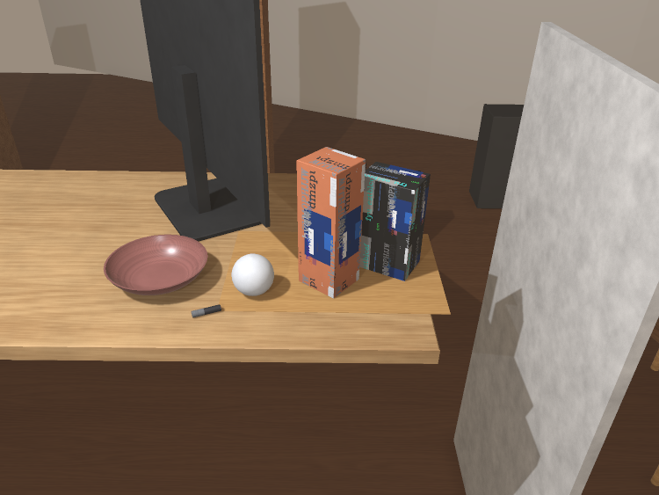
The camera sees the box at (393, 219) at a depth of 87.4 cm.
From the viewpoint of this photo, the bowl at (155, 264) is 94.6 cm away.
The monitor at (210, 103) lies at roughly 93.1 cm from the camera.
